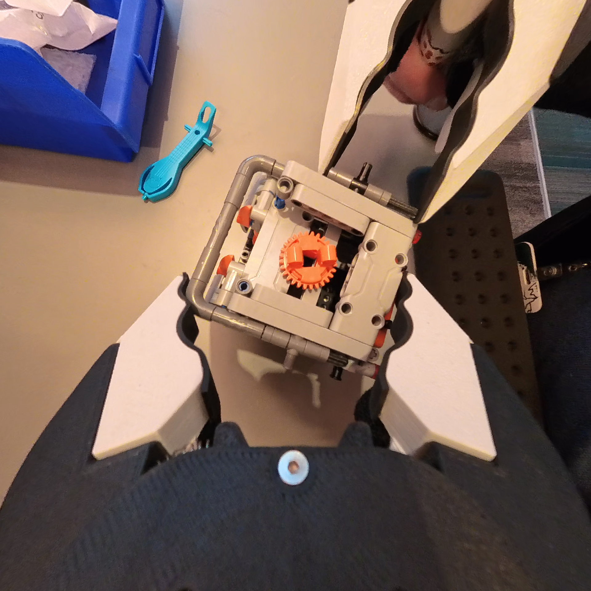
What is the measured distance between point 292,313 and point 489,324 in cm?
21.0

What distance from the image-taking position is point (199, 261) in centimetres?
11.6

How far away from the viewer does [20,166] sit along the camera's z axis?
0.205 metres

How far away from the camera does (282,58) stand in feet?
0.832

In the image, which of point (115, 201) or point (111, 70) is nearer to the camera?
point (111, 70)

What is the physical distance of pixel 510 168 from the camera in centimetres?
152.9

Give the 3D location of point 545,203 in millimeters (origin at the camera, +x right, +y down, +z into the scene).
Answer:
(1544, -566, 1529)

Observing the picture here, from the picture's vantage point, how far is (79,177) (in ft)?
0.691

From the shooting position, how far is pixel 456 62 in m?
0.140

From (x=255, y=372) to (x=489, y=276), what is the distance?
23.0 cm

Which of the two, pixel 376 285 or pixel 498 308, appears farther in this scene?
pixel 498 308

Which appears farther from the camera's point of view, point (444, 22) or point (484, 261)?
point (484, 261)

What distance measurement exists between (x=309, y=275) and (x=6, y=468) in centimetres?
25.7

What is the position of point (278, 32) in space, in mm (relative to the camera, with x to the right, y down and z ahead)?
(-17, -272, 257)

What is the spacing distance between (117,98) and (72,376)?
8.07 inches

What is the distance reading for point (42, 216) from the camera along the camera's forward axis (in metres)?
0.203

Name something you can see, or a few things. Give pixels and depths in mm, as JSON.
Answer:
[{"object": "grey block", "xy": [372, 277], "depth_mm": 117}]

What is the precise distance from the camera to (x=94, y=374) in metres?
0.073
